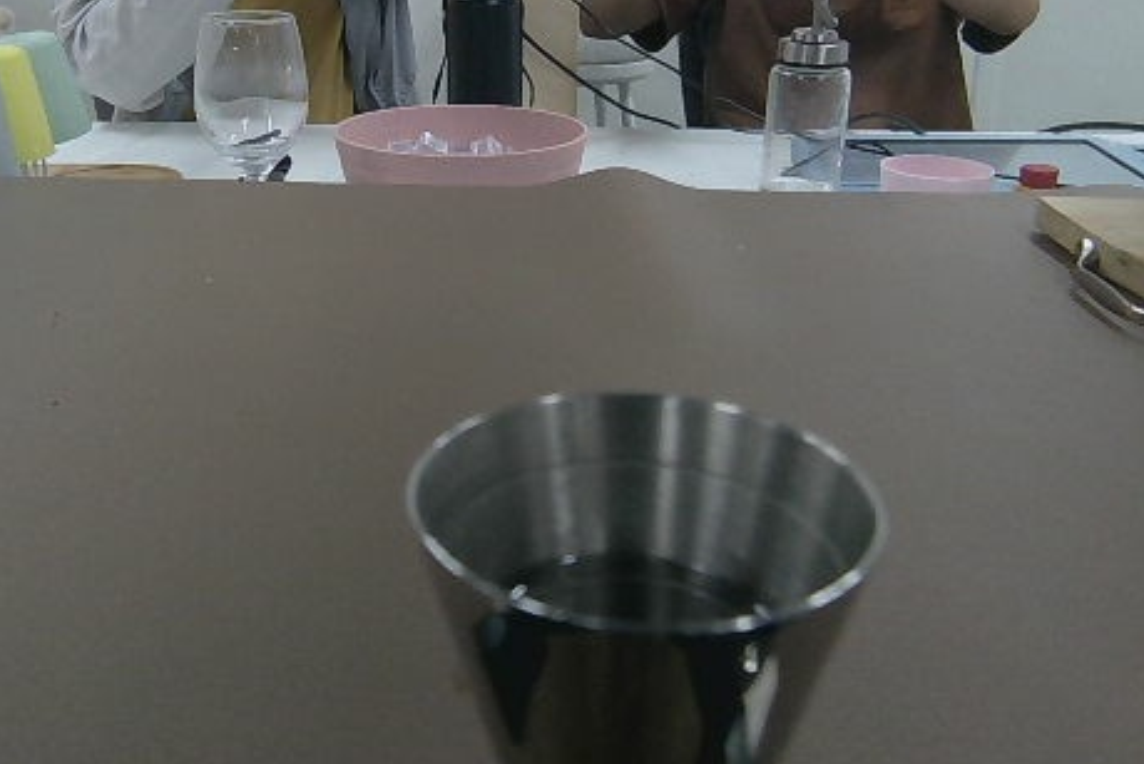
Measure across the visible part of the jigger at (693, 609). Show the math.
Physical size ≈ 3.8 cm
Edges: (443, 609), (846, 609)
Size in pixels = 846 - 443 = 403 px
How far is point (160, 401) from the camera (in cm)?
41.0
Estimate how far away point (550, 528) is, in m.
0.139
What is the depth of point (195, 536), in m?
0.326
